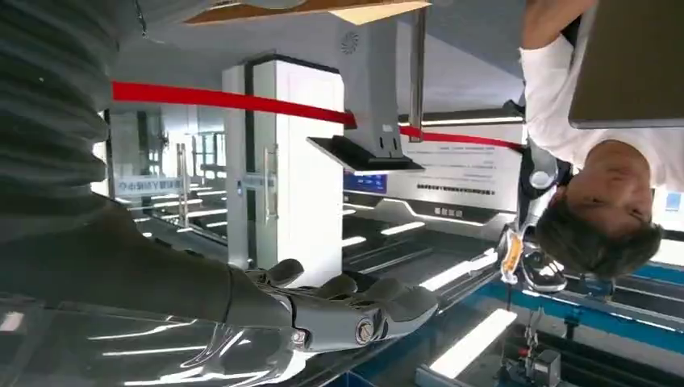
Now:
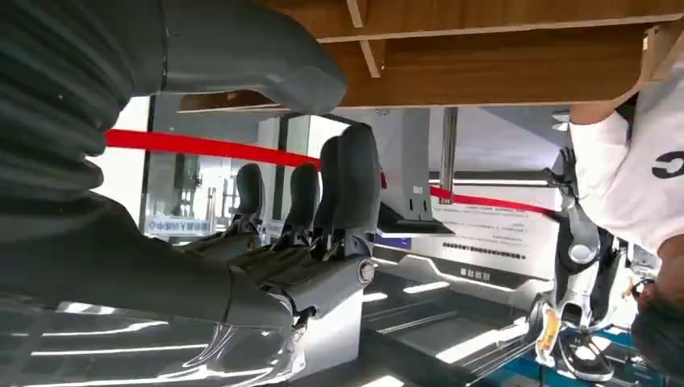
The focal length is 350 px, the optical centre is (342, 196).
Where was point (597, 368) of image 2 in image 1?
[553, 281]
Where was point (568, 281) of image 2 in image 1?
[528, 206]
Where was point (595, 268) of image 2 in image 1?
[553, 192]
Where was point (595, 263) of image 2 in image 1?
[553, 187]
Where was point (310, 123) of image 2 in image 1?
[276, 70]
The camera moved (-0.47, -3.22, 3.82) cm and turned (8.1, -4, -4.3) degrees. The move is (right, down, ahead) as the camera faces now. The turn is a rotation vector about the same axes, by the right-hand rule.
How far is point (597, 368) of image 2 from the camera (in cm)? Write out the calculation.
Match in image 1: (553, 281)
Lens distortion: small
Corrected for the turn = (553, 281) rotated by (-8.1, 4, 4.3) degrees = (590, 360)
Shift in y = 360 - 368 = -8 px, too small to triangulate
Depth by eye ~ 169.0 cm
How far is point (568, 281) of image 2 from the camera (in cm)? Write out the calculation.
Match in image 1: (528, 206)
Lens distortion: small
Corrected for the turn = (528, 206) rotated by (-8.1, 4, 4.3) degrees = (561, 273)
Shift in y = 273 - 281 = -8 px, too small to triangulate
Depth by eye ~ 157.6 cm
